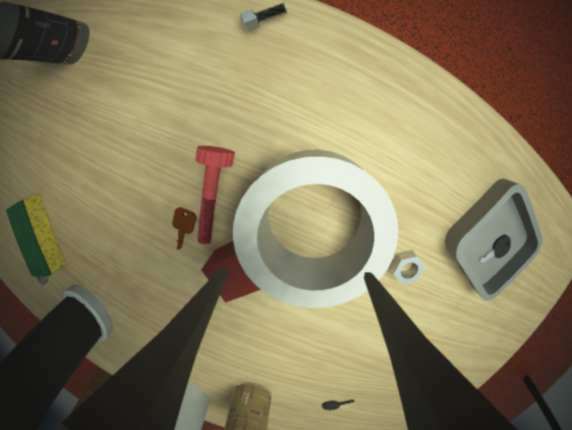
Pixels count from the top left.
Q1. distance camera the spot at 218,215
(in cm) A rough figure will do.
A1. 21 cm.

Q2. Distance from the block at 236,274 to the nut at 411,271? (in cm) A rough figure will do.
A2. 15 cm.

Q3. Quick one: depth of the nut at 411,271? (in cm) A rough figure will do.
A3. 21 cm.

Q4. camera to the block at 236,274 distance pls
(in cm) A rough figure will do.
A4. 19 cm.

